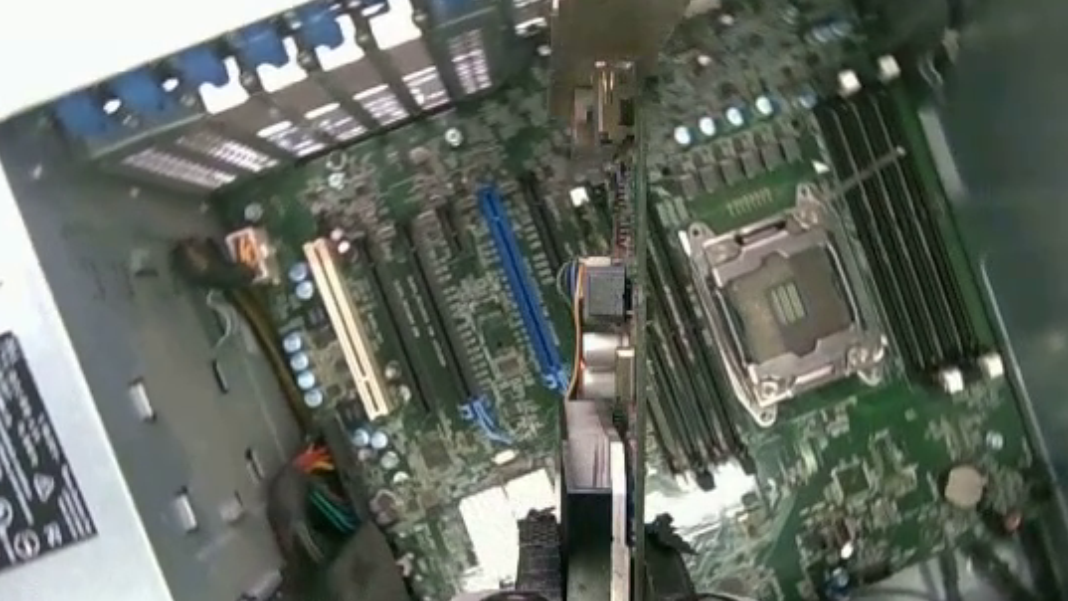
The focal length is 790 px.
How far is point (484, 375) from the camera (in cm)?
37.2
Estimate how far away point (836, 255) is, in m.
0.371
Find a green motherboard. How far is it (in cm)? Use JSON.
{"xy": [798, 508], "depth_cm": 37.8}
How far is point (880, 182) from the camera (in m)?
0.373
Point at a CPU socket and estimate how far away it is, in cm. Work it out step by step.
Location: (776, 295)
Edges: (751, 223), (818, 388)
Size in the image = √((818 − 751)² + (388 − 223)²) = 178 px
Physical size ≈ 8.4 cm
Distance from the camera = focal length × physical size / size in the image = 790 × 8.4 / 178 = 37.3 cm
